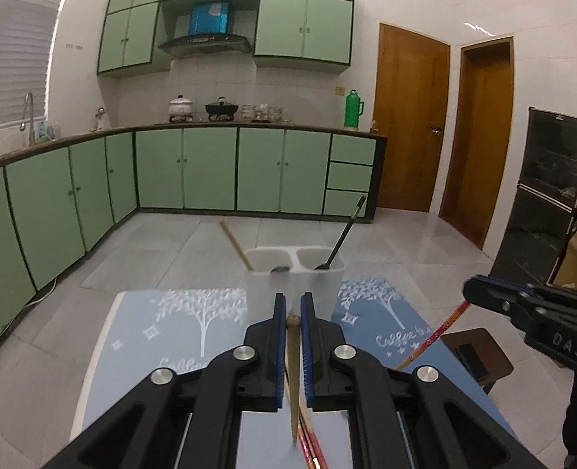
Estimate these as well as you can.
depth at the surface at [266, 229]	2.05 metres.
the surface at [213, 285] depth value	1.35 metres.
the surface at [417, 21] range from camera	1.93 metres.
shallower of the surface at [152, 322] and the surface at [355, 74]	The surface at [152, 322].
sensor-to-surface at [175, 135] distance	1.94 metres.
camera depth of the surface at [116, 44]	1.59 metres.
